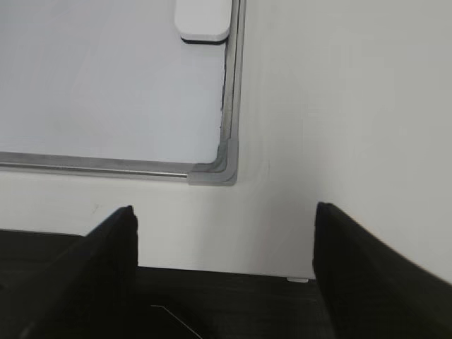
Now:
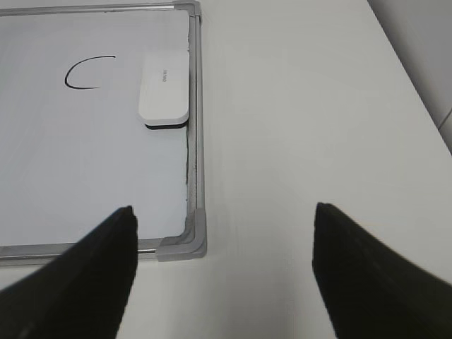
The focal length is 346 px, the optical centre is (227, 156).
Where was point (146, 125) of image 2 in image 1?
[182, 38]
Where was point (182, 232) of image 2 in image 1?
[214, 160]
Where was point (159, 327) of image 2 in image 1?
[188, 244]
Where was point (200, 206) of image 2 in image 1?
[233, 136]
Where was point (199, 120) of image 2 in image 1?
[240, 38]
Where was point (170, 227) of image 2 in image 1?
[202, 151]
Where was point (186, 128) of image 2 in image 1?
[224, 45]
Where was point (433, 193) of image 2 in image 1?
out of view
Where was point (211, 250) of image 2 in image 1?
[241, 179]
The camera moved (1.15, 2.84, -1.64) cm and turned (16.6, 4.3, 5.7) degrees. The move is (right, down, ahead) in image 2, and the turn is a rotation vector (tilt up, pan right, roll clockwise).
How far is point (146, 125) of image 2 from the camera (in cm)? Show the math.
In image 1: (182, 38)
Lens distortion: small
Corrected for the turn = (182, 38) rotated by (-16.6, -4.3, -5.7) degrees = (152, 148)
Parallax in y = 148 - 125 = 23 px
Pixels from centre = 148 - 156 = -8 px
Depth = (focal length * move down - pixels from centre * move ahead) / parallax = (346 * 2.84 - (-8) * (-1.64)) / 23 = (982.64 - 13.12) / 23 = 969.52 / 23 = 42.2 cm
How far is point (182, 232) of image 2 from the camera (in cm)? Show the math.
In image 1: (214, 160)
Lens distortion: small
Corrected for the turn = (214, 160) rotated by (-16.6, -4.3, -5.7) degrees = (192, 266)
Parallax in y = 266 - 232 = 34 px
Pixels from centre = 266 - 156 = 110 px
Depth = (focal length * move down - pixels from centre * move ahead) / parallax = (346 * 2.84 - 110 * (-1.64)) / 34 = (982.64 - (-180.4)) / 34 = 1163.04 / 34 = 34.2 cm
